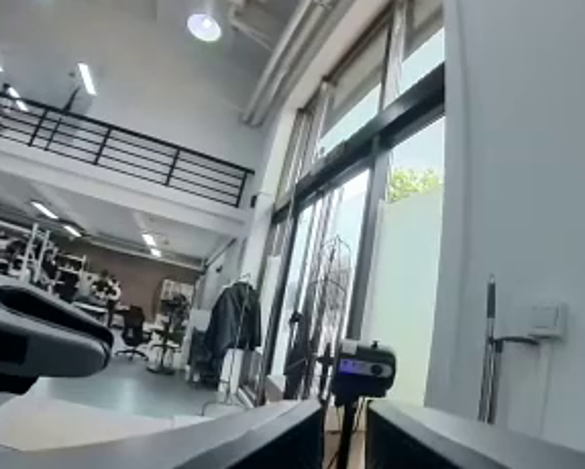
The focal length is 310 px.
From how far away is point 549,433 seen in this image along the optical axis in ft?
1.484

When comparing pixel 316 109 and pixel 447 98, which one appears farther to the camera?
pixel 316 109

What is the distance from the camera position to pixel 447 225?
0.927m

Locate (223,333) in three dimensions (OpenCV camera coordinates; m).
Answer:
(-0.722, 0.997, 3.069)

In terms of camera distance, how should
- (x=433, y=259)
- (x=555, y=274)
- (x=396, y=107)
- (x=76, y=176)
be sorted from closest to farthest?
(x=555, y=274) < (x=433, y=259) < (x=396, y=107) < (x=76, y=176)

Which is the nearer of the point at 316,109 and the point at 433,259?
the point at 433,259

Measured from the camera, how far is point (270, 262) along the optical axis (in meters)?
3.838

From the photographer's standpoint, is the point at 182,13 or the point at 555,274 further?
the point at 182,13

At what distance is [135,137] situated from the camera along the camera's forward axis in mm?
4656

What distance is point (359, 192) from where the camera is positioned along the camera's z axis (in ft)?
7.582

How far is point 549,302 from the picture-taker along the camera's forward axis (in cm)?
55.1

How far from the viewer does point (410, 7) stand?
8.022 feet

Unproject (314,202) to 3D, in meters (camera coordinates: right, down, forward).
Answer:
(0.215, -0.311, 3.007)

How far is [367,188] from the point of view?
2.028 meters

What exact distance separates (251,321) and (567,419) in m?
2.963

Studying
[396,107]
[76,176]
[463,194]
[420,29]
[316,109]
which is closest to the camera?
[463,194]

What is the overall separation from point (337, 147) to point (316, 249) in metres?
0.904

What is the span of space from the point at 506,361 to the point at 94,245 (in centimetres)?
732.6

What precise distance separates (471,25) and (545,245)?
1.059 meters

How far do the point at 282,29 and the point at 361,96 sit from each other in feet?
6.849

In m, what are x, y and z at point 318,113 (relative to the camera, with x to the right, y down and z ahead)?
(0.307, -1.545, 3.785)

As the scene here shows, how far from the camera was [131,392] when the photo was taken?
3095mm

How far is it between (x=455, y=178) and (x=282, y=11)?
4057mm
